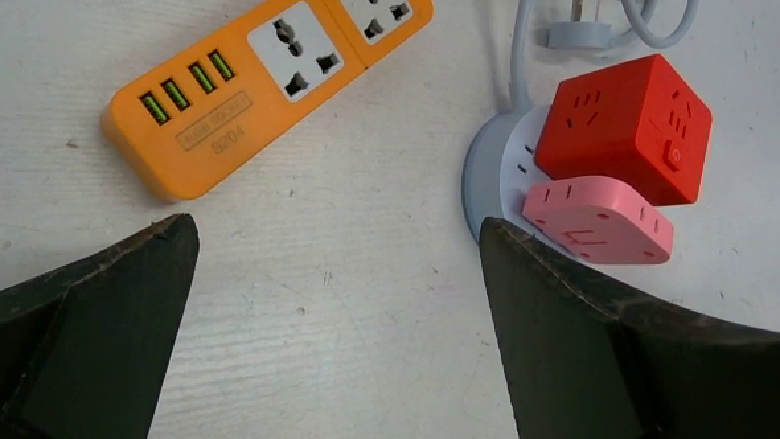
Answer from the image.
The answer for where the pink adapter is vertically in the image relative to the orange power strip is down.
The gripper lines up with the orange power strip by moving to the left.
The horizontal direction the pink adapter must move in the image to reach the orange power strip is left.
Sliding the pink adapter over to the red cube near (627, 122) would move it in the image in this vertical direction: up.
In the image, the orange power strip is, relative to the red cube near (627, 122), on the left.
